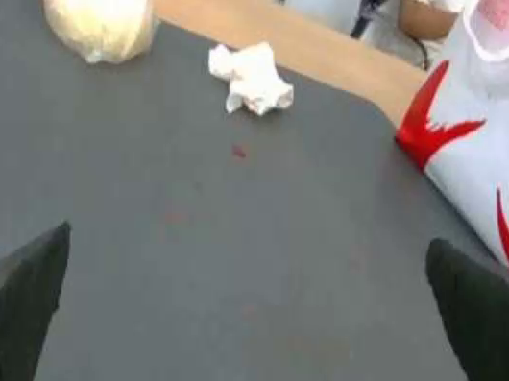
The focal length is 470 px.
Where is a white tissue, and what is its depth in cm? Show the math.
Position in the image: (257, 86)
Opposite edges: (238, 51), (265, 112)
Apparent span = √((265 - 238)² + (112 - 51)²) = 67 px
Actual span ≈ 6.0 cm
Distance from the camera = focal length · actual span / apparent span = 470 · 6.0 / 67 = 42.1 cm
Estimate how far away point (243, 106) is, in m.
0.428
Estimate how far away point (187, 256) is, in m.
0.261
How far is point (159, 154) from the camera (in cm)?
32.1
